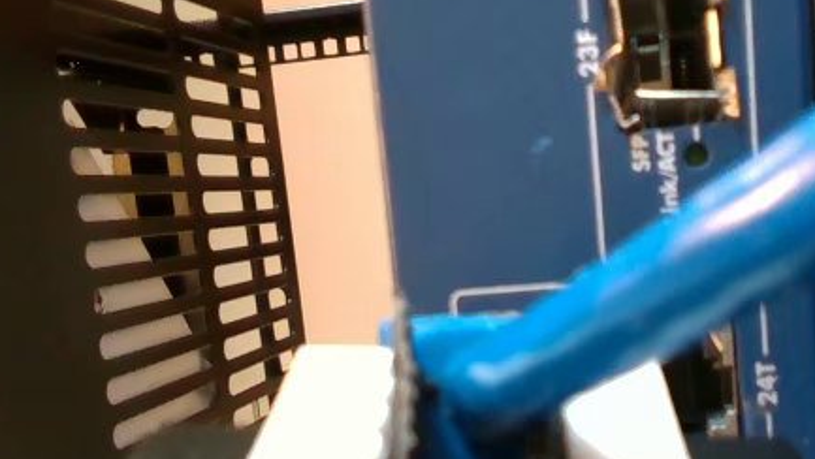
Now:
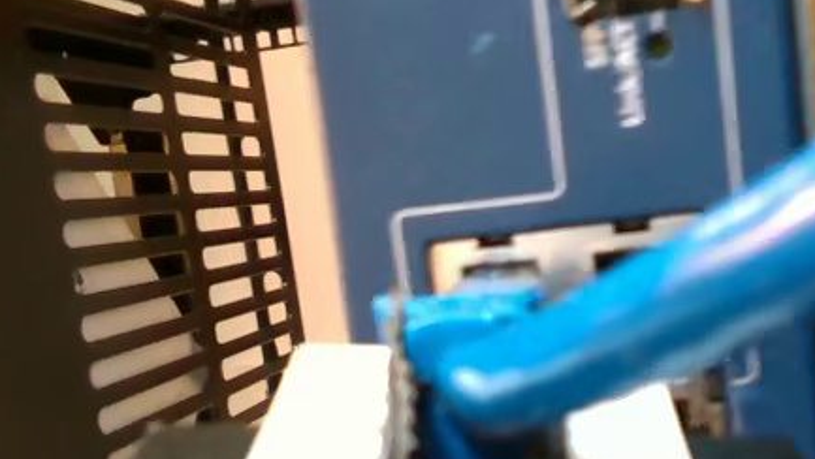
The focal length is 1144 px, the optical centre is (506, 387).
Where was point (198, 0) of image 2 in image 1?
[213, 23]
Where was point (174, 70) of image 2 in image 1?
[190, 93]
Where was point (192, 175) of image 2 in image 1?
[206, 196]
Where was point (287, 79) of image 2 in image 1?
[297, 102]
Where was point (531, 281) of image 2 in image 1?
hidden
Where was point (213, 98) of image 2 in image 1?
[225, 120]
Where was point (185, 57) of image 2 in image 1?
[200, 80]
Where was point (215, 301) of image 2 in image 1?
[224, 319]
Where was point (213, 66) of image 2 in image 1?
[226, 89]
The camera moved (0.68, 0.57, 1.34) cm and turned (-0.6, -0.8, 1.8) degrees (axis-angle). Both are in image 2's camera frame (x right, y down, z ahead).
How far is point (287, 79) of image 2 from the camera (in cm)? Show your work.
In image 1: (297, 102)
Lens distortion: small
With the camera's turn undone = (297, 102) rotated by (0.6, 0.8, -1.8) degrees = (304, 96)
Disparity in x = 304 - 287 = 17 px
Pixels from centre = 304 - 506 = -202 px
Depth = (focal length * move right - pixels from centre * move ahead) / disparity = (1144 * 0.68 - (-202) * 1.34) / 17 = (777.92 - (-270.68)) / 17 = 1048.6 / 17 = 61.7 cm
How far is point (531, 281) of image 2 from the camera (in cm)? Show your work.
In image 1: hidden, so can't triangulate
Depth by eye ≈ 11.5 cm
